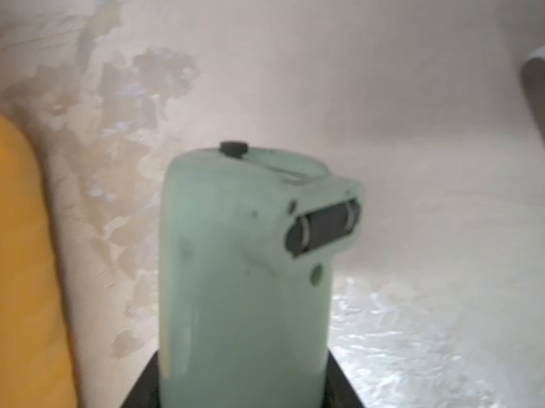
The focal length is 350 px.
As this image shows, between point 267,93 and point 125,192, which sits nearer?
point 267,93

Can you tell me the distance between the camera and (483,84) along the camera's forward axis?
0.475ft

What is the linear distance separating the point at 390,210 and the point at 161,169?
11.7 centimetres

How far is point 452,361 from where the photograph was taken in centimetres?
17.1

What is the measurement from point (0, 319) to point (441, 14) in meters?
0.235

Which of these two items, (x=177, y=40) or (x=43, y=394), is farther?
(x=43, y=394)

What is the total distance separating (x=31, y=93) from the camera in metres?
0.195

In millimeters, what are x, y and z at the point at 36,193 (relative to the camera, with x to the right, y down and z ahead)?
(-136, -6, 188)

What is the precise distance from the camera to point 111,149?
7.47 inches

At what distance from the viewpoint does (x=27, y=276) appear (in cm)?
17.9

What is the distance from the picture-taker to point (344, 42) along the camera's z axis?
15.3 centimetres

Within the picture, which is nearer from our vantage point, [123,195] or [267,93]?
[267,93]

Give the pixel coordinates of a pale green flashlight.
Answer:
(245,253)

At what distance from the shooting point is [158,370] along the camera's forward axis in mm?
79

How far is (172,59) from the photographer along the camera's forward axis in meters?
0.171

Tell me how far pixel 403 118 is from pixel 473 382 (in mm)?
114

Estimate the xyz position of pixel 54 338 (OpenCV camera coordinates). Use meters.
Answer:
(-0.129, 0.073, 0.201)

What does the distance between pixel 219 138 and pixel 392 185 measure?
3.31 inches
